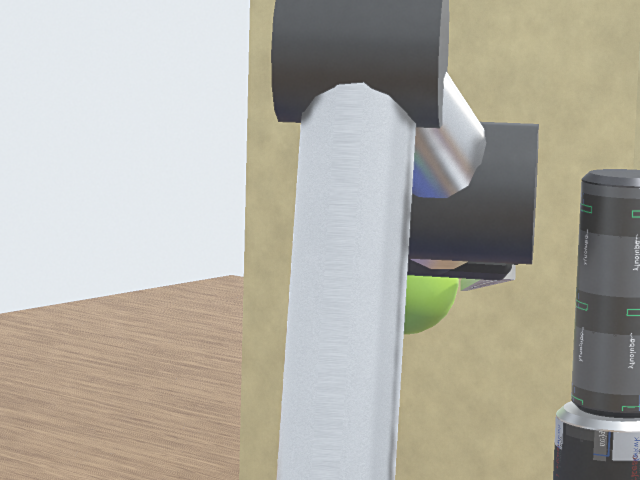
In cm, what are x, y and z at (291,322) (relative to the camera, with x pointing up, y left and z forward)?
(-4.2, 1.4, 99.5)

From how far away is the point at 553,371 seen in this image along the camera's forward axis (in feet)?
11.105

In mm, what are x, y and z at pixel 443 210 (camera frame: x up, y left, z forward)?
(16, -67, 1068)

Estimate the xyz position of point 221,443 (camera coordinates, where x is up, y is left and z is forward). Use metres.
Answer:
(-0.508, 0.246, 4.883)

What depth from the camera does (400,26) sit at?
990 millimetres

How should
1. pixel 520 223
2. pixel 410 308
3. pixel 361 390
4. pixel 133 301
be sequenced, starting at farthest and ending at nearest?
pixel 133 301 → pixel 410 308 → pixel 520 223 → pixel 361 390

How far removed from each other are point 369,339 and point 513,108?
244.2 centimetres

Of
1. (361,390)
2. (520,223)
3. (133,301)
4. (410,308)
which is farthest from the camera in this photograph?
(133,301)

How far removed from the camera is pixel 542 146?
335.5 cm

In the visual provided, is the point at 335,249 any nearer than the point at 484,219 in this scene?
Yes

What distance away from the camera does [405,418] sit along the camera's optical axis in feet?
11.797

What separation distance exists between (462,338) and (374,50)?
8.310 feet

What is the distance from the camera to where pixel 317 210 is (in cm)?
99.2

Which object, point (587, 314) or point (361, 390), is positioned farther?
point (587, 314)

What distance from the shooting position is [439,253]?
108.9 centimetres

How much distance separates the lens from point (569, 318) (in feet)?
11.005

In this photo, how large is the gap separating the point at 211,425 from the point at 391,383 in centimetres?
411.2

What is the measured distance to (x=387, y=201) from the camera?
992 mm

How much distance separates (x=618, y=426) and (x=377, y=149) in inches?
8.54

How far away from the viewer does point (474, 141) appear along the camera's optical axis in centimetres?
106.1

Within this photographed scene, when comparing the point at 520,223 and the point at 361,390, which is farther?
the point at 520,223

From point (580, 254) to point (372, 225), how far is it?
0.518ft

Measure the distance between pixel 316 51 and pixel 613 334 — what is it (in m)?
0.235
